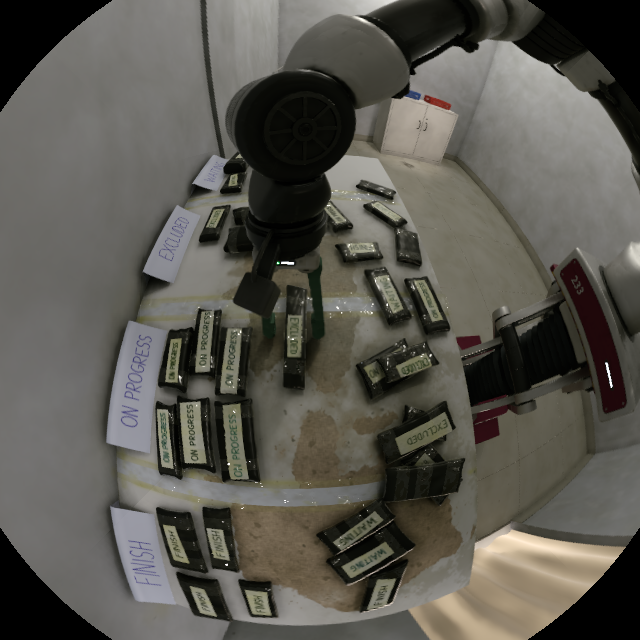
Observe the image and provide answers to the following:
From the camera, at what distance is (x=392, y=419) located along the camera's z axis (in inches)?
11.76

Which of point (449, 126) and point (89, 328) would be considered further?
point (449, 126)

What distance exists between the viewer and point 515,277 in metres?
1.509

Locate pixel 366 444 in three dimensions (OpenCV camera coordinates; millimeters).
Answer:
(64, 172, 281)

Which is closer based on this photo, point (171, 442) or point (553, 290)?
point (171, 442)

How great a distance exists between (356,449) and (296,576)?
0.752 feet

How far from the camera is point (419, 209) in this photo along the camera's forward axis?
176.7 cm

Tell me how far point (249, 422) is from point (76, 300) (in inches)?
12.23

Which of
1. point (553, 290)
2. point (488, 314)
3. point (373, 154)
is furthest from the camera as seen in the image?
point (373, 154)

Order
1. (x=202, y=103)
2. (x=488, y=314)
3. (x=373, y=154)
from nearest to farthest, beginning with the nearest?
(x=202, y=103) < (x=488, y=314) < (x=373, y=154)

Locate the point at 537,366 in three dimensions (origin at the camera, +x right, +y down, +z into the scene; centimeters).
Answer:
(53.7, 11.5, 37.8)

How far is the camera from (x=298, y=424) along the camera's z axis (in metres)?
0.291

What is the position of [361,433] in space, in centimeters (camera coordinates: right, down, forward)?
(5.8, 15.7, 28.9)

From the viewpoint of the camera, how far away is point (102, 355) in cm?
24.7

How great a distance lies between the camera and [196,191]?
534mm

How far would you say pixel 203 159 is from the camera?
1.815 feet

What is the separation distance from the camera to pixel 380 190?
0.533 meters

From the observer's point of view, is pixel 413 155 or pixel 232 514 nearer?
pixel 232 514

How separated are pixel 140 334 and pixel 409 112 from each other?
3163 mm

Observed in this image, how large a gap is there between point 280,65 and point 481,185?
119.30 inches

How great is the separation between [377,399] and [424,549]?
27.2 centimetres

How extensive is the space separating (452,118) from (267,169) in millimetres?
3341

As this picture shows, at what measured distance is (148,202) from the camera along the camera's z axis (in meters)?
0.343
